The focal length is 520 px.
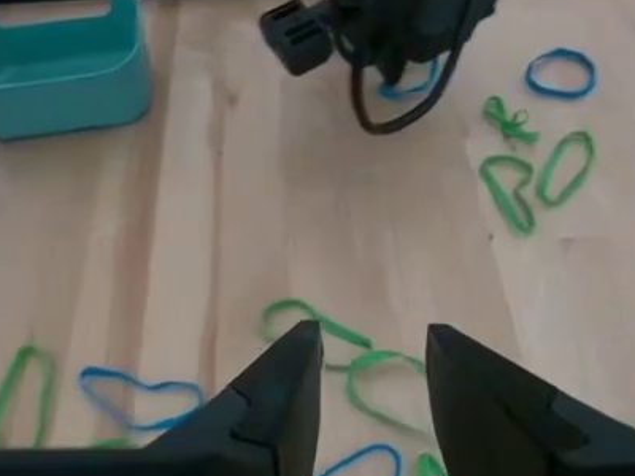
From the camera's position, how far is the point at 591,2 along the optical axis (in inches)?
19.21

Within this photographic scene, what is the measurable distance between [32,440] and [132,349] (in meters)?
0.072

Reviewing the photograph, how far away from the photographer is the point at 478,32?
0.469m

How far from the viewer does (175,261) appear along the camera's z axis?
0.350m

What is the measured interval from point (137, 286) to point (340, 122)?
0.651 feet

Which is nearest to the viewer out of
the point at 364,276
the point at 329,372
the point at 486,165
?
the point at 329,372

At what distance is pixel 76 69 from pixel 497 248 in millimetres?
377

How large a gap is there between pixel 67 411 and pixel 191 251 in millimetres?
123

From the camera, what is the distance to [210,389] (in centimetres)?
30.3

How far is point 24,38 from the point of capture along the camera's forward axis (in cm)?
43.6

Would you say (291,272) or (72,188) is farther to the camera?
(72,188)

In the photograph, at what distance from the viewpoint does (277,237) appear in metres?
0.358

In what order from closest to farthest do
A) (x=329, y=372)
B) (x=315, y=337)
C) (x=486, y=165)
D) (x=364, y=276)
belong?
(x=315, y=337)
(x=329, y=372)
(x=364, y=276)
(x=486, y=165)

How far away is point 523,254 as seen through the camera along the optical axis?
34.6cm

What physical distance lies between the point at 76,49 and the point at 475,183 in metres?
0.351

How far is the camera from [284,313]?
1.076ft

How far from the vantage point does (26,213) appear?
375 mm

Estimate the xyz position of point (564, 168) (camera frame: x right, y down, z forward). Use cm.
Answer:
(18.6, -5.2, 38.3)

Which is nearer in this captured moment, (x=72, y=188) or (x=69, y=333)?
(x=69, y=333)

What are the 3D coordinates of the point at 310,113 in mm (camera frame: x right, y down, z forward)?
(-5, -100, 420)

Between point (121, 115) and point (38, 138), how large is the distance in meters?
0.071

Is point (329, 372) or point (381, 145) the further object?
point (381, 145)

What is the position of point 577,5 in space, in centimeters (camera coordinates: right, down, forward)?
(24.6, -22.0, 48.6)
